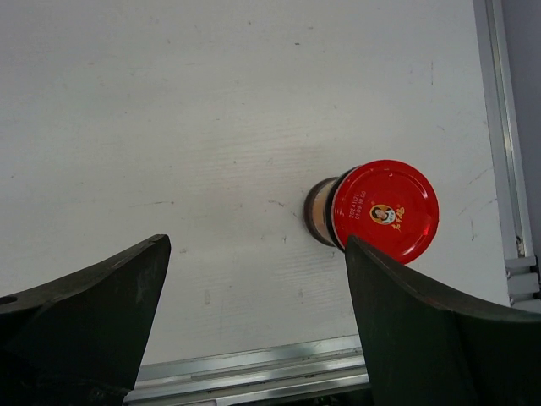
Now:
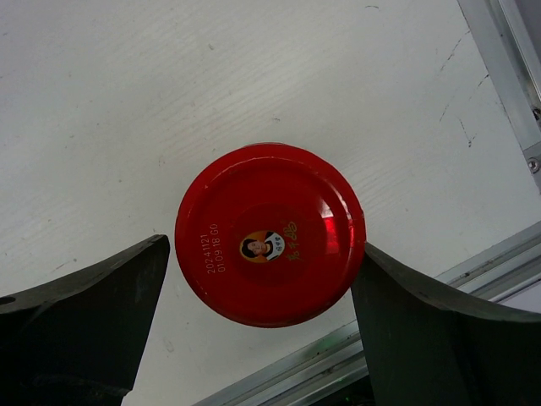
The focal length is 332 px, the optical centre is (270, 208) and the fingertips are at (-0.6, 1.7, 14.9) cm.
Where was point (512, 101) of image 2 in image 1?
[506, 224]
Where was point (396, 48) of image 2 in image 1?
[446, 159]
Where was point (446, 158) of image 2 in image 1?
[454, 241]
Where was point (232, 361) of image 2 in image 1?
[247, 332]
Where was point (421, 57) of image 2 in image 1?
[459, 170]
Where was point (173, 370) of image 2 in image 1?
[200, 320]
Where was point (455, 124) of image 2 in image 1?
[467, 221]
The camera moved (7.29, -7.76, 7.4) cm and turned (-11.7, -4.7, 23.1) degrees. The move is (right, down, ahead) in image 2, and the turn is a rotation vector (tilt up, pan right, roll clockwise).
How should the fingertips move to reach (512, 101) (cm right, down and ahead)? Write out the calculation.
Same point in image 1: (506, 224)
Lens distortion: small
Corrected for the turn = (506, 224) rotated by (11.7, 4.7, -23.1) degrees = (532, 45)
Disparity in y = 45 − 101 = -56 px
Pixels from centre = 45 − 208 = -163 px
Depth = (focal length × move down − pixels from centre × move ahead) / disparity = (332 × (-7.76) − (-163) × 7.4) / (-56) = (-2576.32 − (-1206.2)) / (-56) = -1370.12 / (-56) = 24.5 cm
Right of the camera ≈ 18.1 cm
Down from the camera ≈ -8.0 cm
From the fingertips = (right, down, depth) − fingertips = (18.1, -8.0, 24.5) − (-0.6, 1.7, 14.9) = (18.7, -9.7, 9.6) cm
Would the fingertips close on that exact spot? no
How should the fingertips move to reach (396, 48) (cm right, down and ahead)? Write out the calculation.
Same point in image 1: (446, 159)
Lens distortion: small
Corrected for the turn = (446, 159) rotated by (11.7, 4.7, -23.1) degrees = (445, 3)
Disparity in x = 445 − 396 = 49 px
Pixels from centre = 445 − 270 = 175 px
Depth = (focal length × move right − pixels from centre × move ahead) / disparity = (332 × 7.29 − 175 × 7.4) / 49 = (2420.28 − 1295) / 49 = 1125.28 / 49 = 23.0 cm
Right of the camera = (x − centre x) × depth / focal length = (396 − 270) × 23.0 / 332 = 8.7 cm
Down from the camera = (y − centre y) × depth / focal length = (48 − 208) × 23.0 / 332 = -11.1 cm
From the fingertips = (right, down, depth) − fingertips = (8.7, -11.1, 23.0) − (-0.6, 1.7, 14.9) = (9.3, -12.8, 8.1) cm
Would the fingertips close on that exact spot? no
